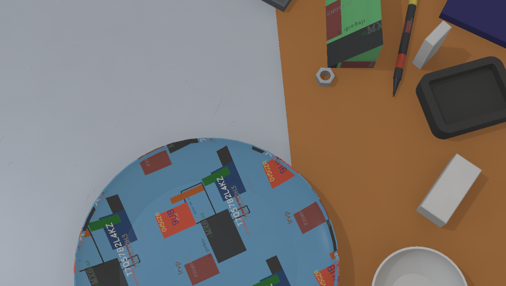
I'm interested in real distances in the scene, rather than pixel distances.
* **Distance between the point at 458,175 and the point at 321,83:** 15.3 cm
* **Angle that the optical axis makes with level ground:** 72°
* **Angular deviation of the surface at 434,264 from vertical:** 44°
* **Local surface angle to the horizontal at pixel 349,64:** 90°
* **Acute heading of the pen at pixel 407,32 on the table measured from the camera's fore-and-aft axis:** 14°
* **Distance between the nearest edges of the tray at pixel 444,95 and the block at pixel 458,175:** 2.0 cm
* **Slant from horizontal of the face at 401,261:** 46°
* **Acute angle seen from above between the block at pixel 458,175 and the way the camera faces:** 37°
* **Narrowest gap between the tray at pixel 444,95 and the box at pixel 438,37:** 1.2 cm
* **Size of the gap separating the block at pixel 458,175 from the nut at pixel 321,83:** 13.4 cm
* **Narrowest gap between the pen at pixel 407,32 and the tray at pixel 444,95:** 1.6 cm
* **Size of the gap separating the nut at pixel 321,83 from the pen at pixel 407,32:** 5.7 cm
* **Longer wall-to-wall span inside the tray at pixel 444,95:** 6.8 cm
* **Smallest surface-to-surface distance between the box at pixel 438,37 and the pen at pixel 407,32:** 0.7 cm
